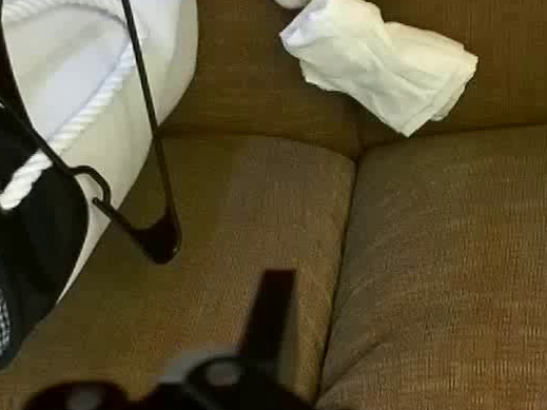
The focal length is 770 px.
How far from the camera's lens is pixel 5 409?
31.41 inches

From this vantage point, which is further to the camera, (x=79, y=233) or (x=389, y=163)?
(x=389, y=163)

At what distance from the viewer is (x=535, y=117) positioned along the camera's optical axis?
882 mm

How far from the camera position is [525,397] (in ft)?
2.19

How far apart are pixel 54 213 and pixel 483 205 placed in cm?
42.8

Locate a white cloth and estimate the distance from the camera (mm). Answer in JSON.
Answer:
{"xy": [387, 62], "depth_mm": 840}

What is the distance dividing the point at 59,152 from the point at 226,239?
288mm

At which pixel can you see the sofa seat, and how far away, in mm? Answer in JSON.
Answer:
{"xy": [533, 243], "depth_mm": 751}

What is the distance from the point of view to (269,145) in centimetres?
99.6

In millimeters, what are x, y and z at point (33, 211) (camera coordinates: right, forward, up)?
(-188, 636, -5)

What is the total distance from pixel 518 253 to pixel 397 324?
0.14m

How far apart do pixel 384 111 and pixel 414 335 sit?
279 millimetres

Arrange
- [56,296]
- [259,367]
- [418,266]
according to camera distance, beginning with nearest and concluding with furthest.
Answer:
1. [259,367]
2. [56,296]
3. [418,266]

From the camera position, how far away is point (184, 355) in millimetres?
800

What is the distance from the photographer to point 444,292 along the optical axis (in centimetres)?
76.5

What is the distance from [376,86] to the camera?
34.13 inches

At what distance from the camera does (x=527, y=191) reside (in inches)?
31.17

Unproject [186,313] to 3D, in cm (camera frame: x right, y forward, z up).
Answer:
(-9.1, 83.6, -11.6)

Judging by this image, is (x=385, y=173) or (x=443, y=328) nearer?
(x=443, y=328)
